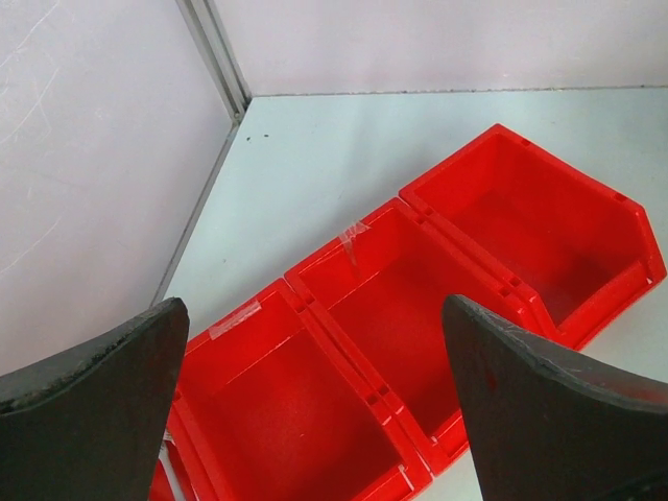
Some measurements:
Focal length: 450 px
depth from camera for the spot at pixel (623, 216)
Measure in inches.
13.7
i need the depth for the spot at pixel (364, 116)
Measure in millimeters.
573
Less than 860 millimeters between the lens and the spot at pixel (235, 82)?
yes
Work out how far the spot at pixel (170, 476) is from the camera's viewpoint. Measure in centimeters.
35.2
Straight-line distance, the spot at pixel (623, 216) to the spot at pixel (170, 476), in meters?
0.408
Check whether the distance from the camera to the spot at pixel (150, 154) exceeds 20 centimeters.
yes
